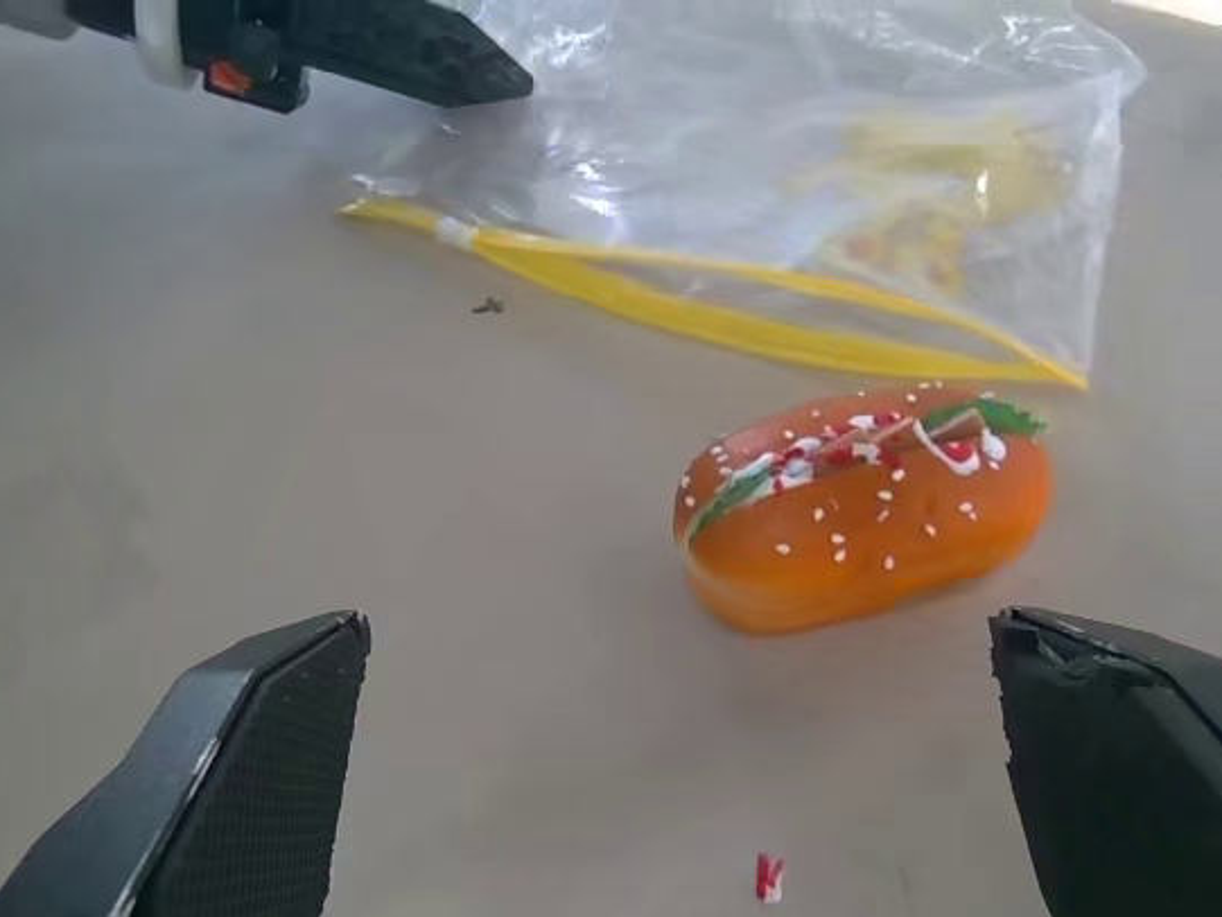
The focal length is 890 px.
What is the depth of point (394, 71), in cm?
30.4
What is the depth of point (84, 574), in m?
0.224
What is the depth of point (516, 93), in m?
0.320
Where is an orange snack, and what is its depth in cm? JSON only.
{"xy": [848, 507], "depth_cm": 17.3}
